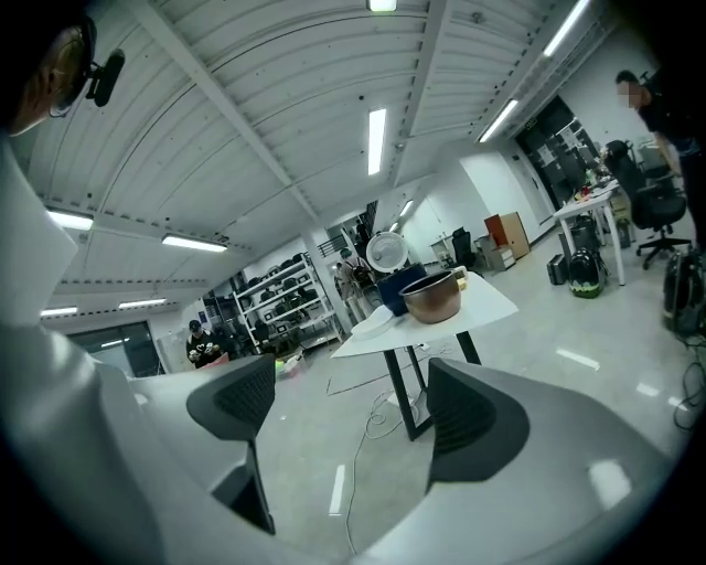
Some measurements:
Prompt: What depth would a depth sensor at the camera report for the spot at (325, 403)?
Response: 1.44 meters.

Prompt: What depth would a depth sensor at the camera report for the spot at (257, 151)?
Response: 1.39 meters.

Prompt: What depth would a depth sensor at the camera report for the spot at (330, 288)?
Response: 3.85 meters.

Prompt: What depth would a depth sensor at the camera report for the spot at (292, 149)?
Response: 1.79 meters.

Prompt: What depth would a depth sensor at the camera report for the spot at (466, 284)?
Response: 0.71 meters.

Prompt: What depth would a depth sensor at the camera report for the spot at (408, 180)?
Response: 3.68 meters.

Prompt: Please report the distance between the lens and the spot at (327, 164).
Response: 2.38 meters.

